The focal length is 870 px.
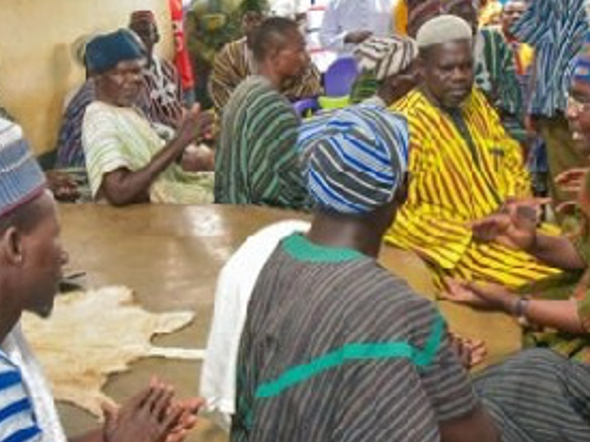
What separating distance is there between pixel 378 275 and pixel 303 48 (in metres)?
2.81

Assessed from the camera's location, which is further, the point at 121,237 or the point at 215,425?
the point at 121,237

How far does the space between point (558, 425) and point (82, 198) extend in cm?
357

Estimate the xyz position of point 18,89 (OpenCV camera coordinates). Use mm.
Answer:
(-2060, -982, 6334)

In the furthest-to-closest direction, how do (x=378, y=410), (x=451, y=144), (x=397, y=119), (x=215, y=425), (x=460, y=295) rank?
(x=451, y=144), (x=460, y=295), (x=215, y=425), (x=397, y=119), (x=378, y=410)

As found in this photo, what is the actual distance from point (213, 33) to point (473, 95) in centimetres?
483

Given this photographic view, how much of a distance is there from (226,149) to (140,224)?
67 cm

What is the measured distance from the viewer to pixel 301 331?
6.09ft

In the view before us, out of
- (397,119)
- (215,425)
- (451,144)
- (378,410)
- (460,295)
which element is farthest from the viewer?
(451,144)

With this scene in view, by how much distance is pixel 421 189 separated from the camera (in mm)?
4119

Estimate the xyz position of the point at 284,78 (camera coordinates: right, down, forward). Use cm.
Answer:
(-6, -74, 447)

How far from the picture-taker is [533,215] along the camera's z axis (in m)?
3.91

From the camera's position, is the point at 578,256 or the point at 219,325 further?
the point at 578,256

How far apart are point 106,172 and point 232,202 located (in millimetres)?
710

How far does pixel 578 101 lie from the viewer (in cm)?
296

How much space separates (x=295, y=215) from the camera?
14.9 ft

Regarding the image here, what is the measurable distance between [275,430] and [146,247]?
8.57 ft

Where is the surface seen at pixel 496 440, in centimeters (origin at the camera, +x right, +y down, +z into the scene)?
(45, 49, 200)

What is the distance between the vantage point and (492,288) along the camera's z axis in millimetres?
3096

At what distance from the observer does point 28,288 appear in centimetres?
174

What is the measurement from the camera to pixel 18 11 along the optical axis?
20.7ft

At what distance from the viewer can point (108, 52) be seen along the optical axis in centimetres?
469

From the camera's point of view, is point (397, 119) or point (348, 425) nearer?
point (348, 425)
